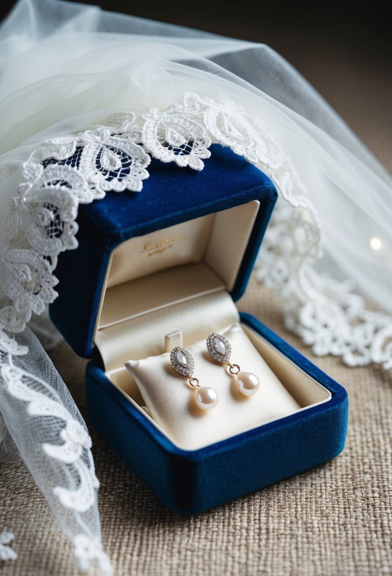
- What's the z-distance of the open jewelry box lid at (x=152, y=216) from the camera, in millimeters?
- 272 mm.
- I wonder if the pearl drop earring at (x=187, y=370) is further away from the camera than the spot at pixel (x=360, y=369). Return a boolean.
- False
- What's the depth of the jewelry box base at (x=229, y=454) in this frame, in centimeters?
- 26.6 cm.
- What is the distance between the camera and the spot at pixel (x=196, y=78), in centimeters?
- 30.7 cm.
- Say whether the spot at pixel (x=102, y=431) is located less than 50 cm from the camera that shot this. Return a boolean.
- True
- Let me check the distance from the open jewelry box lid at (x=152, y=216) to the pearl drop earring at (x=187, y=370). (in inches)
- 1.8 in.
